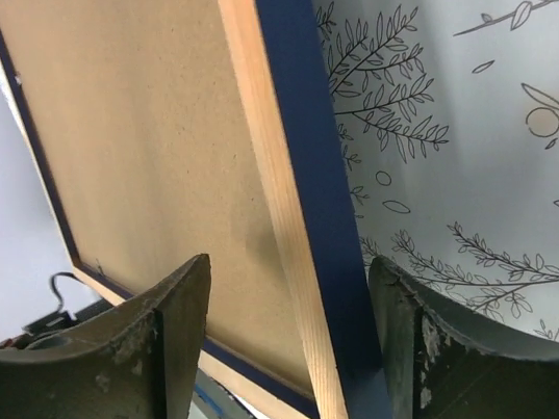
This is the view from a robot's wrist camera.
Seen from the camera, which is farther off, the spot at pixel (381, 283) or the spot at pixel (155, 263)?
A: the spot at pixel (381, 283) B: the spot at pixel (155, 263)
B
Which one is more distant from the lens: the spot at pixel (467, 244) or the spot at pixel (260, 303)?
A: the spot at pixel (260, 303) B: the spot at pixel (467, 244)
A
The spot at pixel (290, 251) is how far from the spot at pixel (455, 258)?
A: 5.9 cm B: 3.7 cm C: 9.5 cm
A
Nearer to camera: the spot at pixel (455, 258), or the spot at pixel (6, 262)?
A: the spot at pixel (455, 258) B: the spot at pixel (6, 262)
A
What's the straight distance from the spot at pixel (6, 262) over to the spot at pixel (155, 263)?
A: 141.8 cm B: 70.8 cm
B
